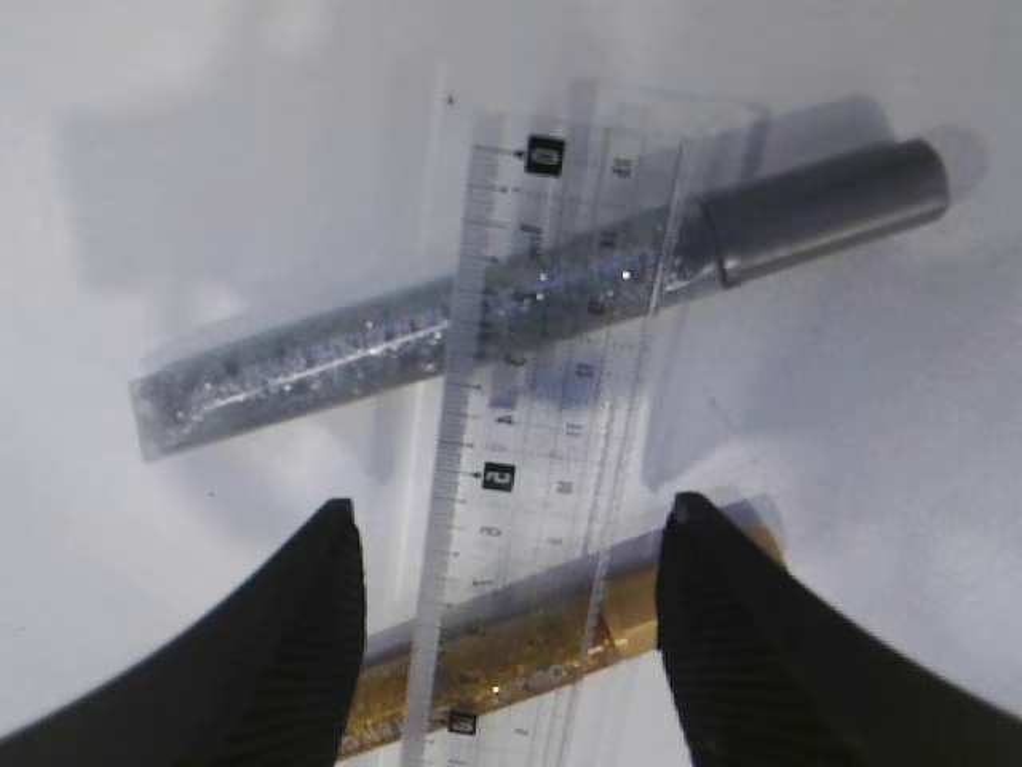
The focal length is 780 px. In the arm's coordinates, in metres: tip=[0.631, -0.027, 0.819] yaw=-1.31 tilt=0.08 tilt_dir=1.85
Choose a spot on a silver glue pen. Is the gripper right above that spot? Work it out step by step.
Silver glue pen: pixel (511, 318)
Where the gripper would land: (509, 496)
Gap right in the picture: about -0.001 m
Gap up in the picture: about 0.029 m
Picture right, in the arm's axes = (cos(yaw), sin(yaw)) = (cos(-1.31), sin(-1.31)) = (0.258, -0.966)
Picture up, in the arm's axes = (-sin(yaw), cos(yaw)) = (0.966, 0.258)
Move = gap right * picture right + gap up * picture up = -0.001 * (0.258, -0.966) + 0.029 * (0.966, 0.258) = (0.028, 0.008) m
New position = tip + move = (0.631, -0.027) + (0.028, 0.008) = (0.659, -0.019) m
Distance to move = sqrt(0.028^2 + 0.008^2) = 0.029 m
Lined up (within 0.02 m)? 0.029 >= 0.02, so no
